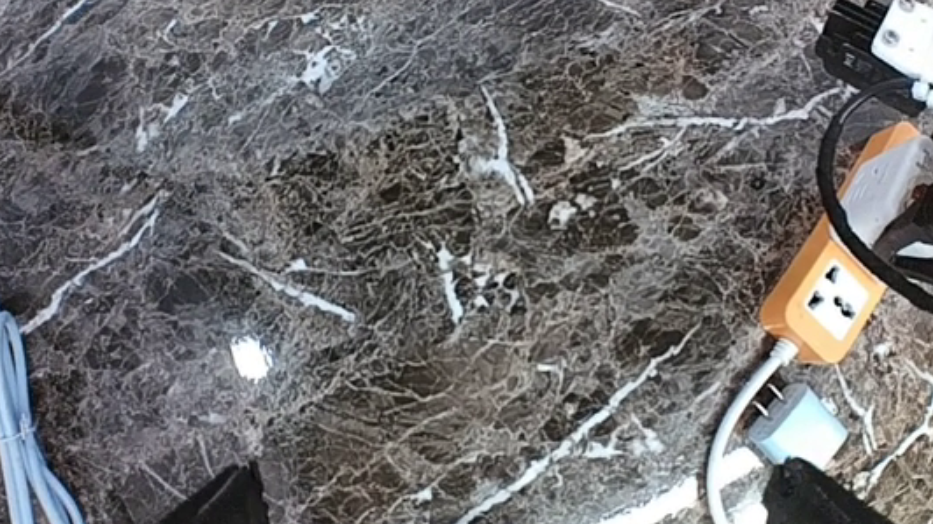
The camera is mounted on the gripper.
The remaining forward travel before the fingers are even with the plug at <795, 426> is 5.7 inches.
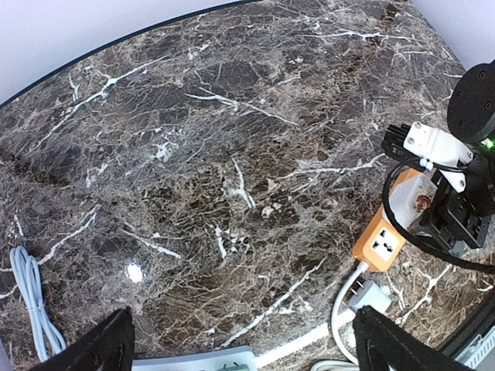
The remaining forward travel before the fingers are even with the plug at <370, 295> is 5.8 inches.
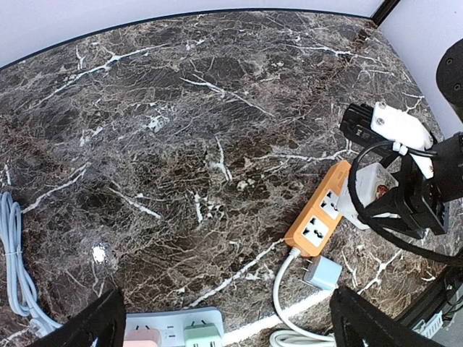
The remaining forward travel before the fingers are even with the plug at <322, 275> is 6.4 inches.
